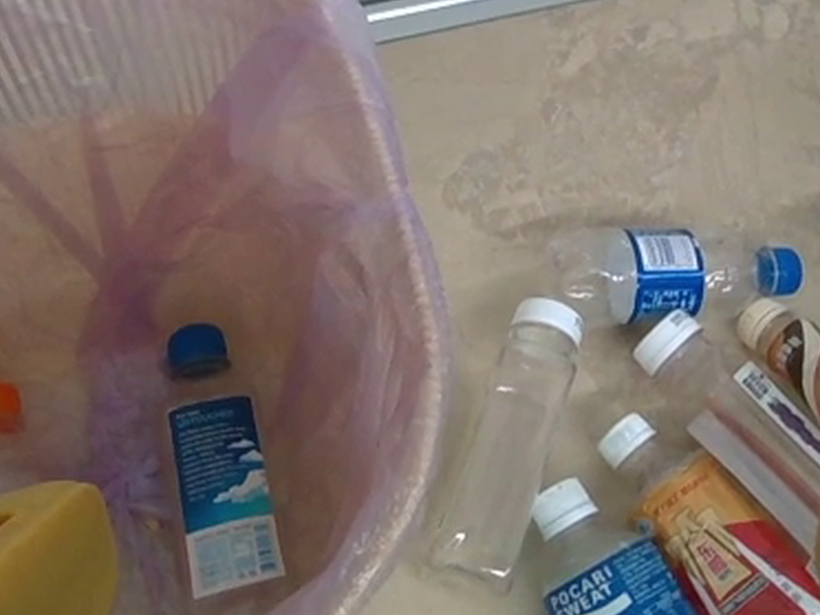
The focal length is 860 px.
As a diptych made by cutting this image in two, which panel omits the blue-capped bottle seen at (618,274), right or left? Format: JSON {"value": "left"}
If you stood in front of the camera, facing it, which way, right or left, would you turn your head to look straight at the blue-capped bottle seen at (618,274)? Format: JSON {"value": "left"}
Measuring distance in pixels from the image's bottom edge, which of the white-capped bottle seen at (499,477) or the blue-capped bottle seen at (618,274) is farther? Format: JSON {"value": "the blue-capped bottle"}
